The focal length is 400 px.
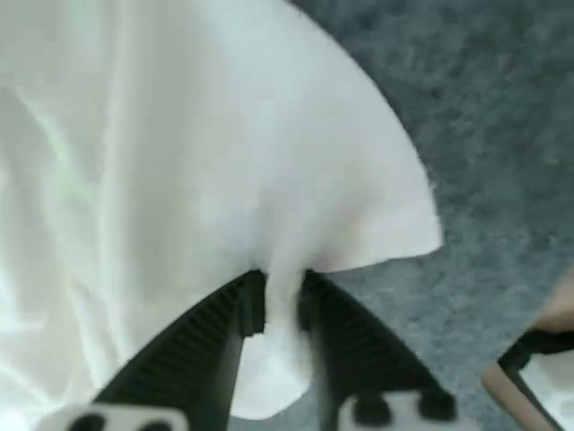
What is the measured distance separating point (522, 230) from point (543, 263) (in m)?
0.014

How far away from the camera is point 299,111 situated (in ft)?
0.369

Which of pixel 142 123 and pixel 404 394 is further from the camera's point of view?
pixel 142 123

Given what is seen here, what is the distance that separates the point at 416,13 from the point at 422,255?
0.214 ft

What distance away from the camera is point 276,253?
13.5 cm

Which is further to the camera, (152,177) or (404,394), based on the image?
(152,177)

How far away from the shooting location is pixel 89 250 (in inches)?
5.38

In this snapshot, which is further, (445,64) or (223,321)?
(223,321)

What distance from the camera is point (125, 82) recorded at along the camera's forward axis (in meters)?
0.105

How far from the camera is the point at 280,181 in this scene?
124 mm

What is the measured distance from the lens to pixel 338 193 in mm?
123

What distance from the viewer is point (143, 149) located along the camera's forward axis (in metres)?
0.120

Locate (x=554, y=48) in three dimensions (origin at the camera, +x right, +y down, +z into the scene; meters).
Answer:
(0.063, -0.039, 0.095)

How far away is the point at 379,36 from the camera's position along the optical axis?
0.306 feet

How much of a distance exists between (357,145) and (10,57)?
0.293 feet

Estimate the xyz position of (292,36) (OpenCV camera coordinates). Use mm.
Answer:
(2, -44, 99)

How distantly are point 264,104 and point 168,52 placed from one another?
1.10 inches

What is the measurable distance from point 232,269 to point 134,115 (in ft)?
0.195

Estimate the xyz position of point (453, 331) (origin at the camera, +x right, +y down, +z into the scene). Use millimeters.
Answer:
(56, 38, 134)

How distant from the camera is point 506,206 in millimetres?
114
